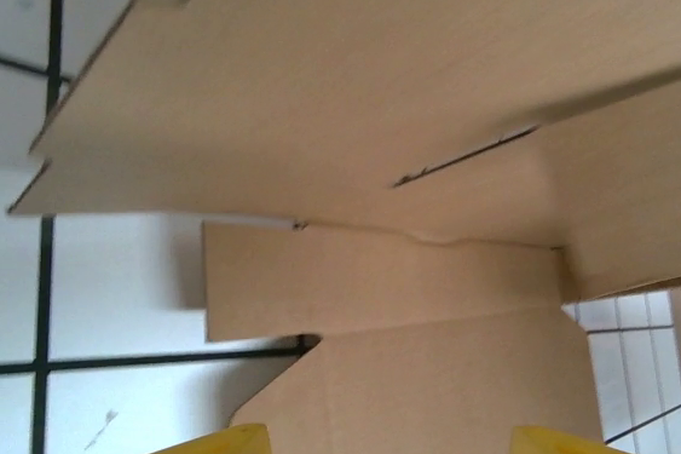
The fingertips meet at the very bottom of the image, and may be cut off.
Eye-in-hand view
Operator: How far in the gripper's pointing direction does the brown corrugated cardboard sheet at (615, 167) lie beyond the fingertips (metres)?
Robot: 0.054m forward.
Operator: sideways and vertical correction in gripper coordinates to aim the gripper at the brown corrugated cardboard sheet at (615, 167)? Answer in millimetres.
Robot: It's 59mm right and 42mm up.
